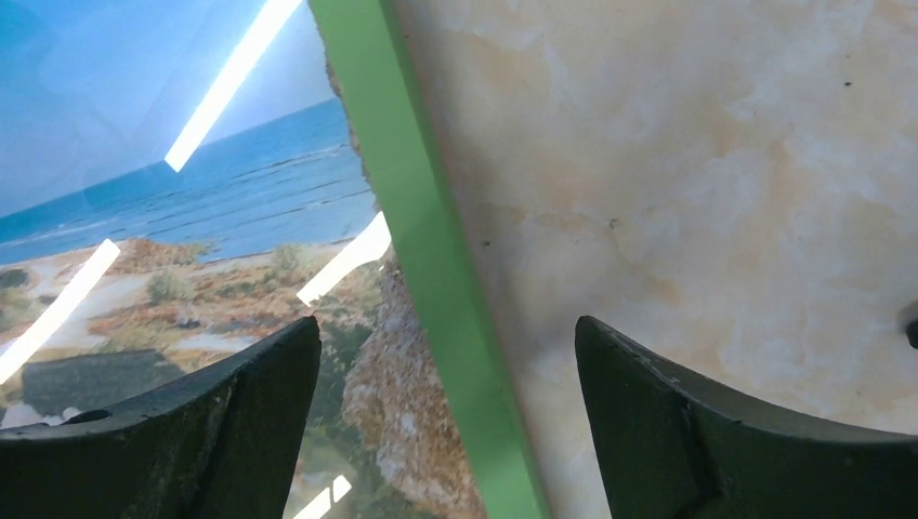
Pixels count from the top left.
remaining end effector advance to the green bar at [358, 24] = 3 inches
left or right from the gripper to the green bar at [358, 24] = left
